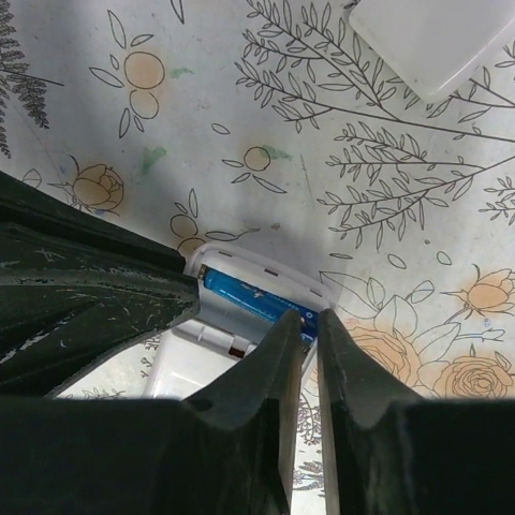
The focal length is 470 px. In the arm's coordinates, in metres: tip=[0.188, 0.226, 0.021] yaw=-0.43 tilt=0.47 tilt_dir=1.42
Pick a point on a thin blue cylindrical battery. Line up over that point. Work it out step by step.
Thin blue cylindrical battery: at (254, 299)
Going straight down, the gripper lands at: (311, 309)
Offset right in the image ≈ -0.018 m
Offset up in the image ≈ 0.004 m
Image right, in the arm's axes = (cos(yaw), sin(yaw)) = (cos(-0.43), sin(-0.43)) = (0.909, -0.417)
Image up, in the arm's axes = (-sin(yaw), cos(yaw)) = (0.417, 0.909)
Move = offset right × image right + offset up × image up = -0.018 × (0.909, -0.417) + 0.004 × (0.417, 0.909) = (-0.015, 0.011) m
Target = tip + move = (0.188, 0.226) + (-0.015, 0.011) = (0.173, 0.237) m
Length of the move = √((-0.015)² + 0.011²) = 0.019 m
Already lined up (within 0.02 m)? 0.019 < 0.02, so yes
